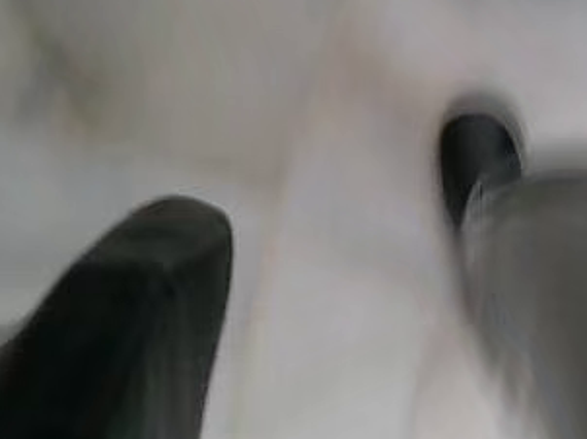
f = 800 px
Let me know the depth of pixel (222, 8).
622 mm
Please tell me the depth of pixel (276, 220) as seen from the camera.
633 mm
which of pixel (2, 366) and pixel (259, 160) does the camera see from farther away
Pixel (259, 160)
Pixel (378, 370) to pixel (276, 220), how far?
145 mm
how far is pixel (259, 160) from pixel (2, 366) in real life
564 mm
